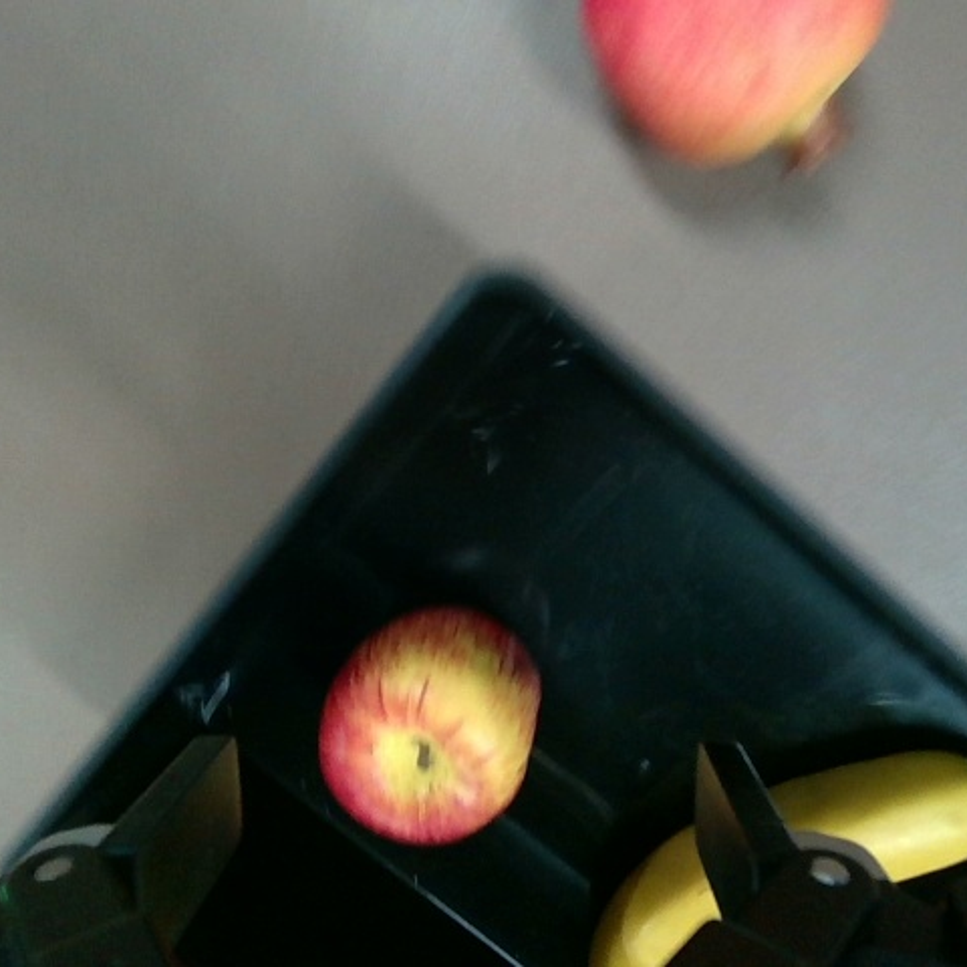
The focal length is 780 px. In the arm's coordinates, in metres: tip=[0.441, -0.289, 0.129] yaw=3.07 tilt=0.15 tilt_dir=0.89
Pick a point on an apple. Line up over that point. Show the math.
Apple: at (432, 706)
Going straight down, the gripper lands at: (520, 579)
Error right in the picture ≈ -0.022 m
Error up in the picture ≈ -0.018 m
Picture right, in the arm's axes = (cos(yaw), sin(yaw)) = (cos(3.07), sin(3.07)) = (-0.997, 0.072)
Picture up, in the arm's axes = (-sin(yaw), cos(yaw)) = (-0.072, -0.997)
Move = error right · picture right + error up · picture up = -0.022 · (-0.997, 0.072) + (-0.018) · (-0.072, -0.997) = (0.023, 0.016) m
Goal = tip + move = (0.441, -0.289) + (0.023, 0.016) = (0.464, -0.273) m
Distance to move = √(0.023² + 0.016²) = 0.028 m
Lined up already (within 0.02 m)? 0.028 ≥ 0.02, so no
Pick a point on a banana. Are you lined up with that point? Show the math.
Banana: at (923, 810)
Going straight down, the gripper lands at: (520, 579)
Error right in the picture ≈ 0.140 m
Error up in the picture ≈ -0.071 m
Picture right, in the arm's axes = (cos(yaw), sin(yaw)) = (cos(3.07), sin(3.07)) = (-0.997, 0.072)
Picture up, in the arm's axes = (-sin(yaw), cos(yaw)) = (-0.072, -0.997)
Move = error right · picture right + error up · picture up = 0.140 · (-0.997, 0.072) + (-0.071) · (-0.072, -0.997) = (-0.134, 0.081) m
Goal = tip + move = (0.441, -0.289) + (-0.134, 0.081) = (0.307, -0.208) m
Distance to move = √((-0.134)² + 0.081²) = 0.157 m
Lined up (within 0.02 m)? 0.157 ≥ 0.02, so no
